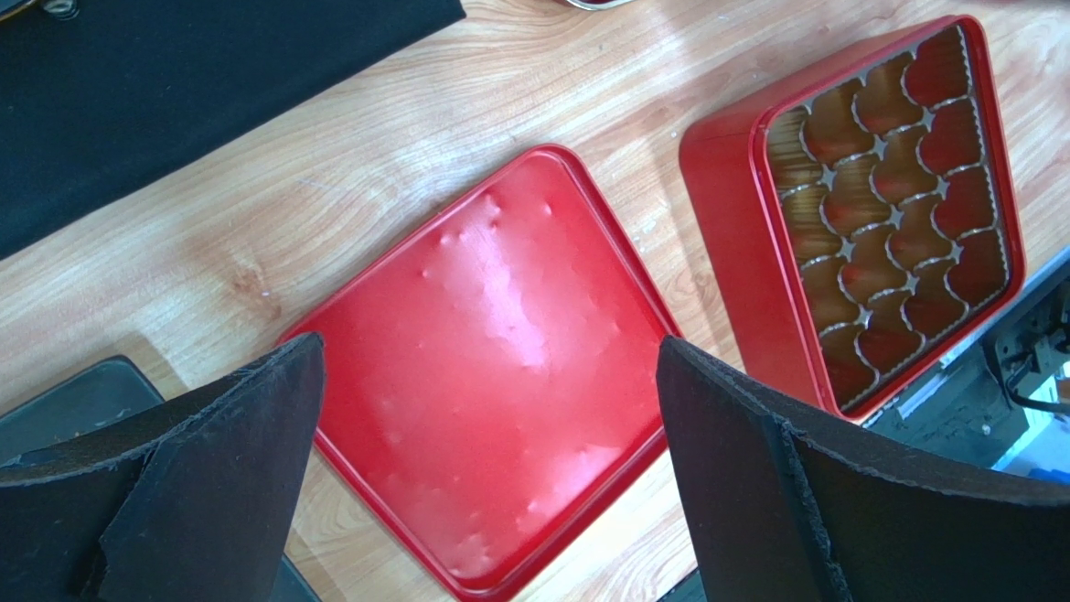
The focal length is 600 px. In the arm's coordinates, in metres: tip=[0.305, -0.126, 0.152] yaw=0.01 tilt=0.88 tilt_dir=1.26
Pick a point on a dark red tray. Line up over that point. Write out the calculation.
Dark red tray: at (490, 429)
Where the gripper would land: (384, 301)
Gap right in the image ≈ 0.056 m
Gap up in the image ≈ -0.070 m
Image right, in the arm's axes = (cos(yaw), sin(yaw)) = (cos(0.01), sin(0.01)) = (1.000, 0.010)
Image up, in the arm's axes = (-sin(yaw), cos(yaw)) = (-0.010, 1.000)
Move = gap right × image right + gap up × image up = 0.056 × (1.000, 0.010) + (-0.070) × (-0.010, 1.000) = (0.057, -0.069) m
New position = tip + move = (0.305, -0.126) + (0.057, -0.069) = (0.362, -0.195) m
Length of the move = √(0.057² + (-0.069)²) = 0.089 m
Lined up to begin with (within 0.02 m)? 0.089 ≥ 0.02, so no
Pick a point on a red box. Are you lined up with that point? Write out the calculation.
Red box: at (852, 161)
Where the gripper would land: (384, 301)
Gap right in the image ≈ 0.259 m
Gap up in the image ≈ 0.075 m
Image right, in the arm's axes = (cos(yaw), sin(yaw)) = (cos(0.01), sin(0.01)) = (1.000, 0.010)
Image up, in the arm's axes = (-sin(yaw), cos(yaw)) = (-0.010, 1.000)
Move = gap right × image right + gap up × image up = 0.259 × (1.000, 0.010) + 0.075 × (-0.010, 1.000) = (0.258, 0.078) m
New position = tip + move = (0.305, -0.126) + (0.258, 0.078) = (0.563, -0.048) m
Length of the move = √(0.258² + 0.078²) = 0.270 m
Lined up (within 0.02 m)? 0.270 ≥ 0.02, so no
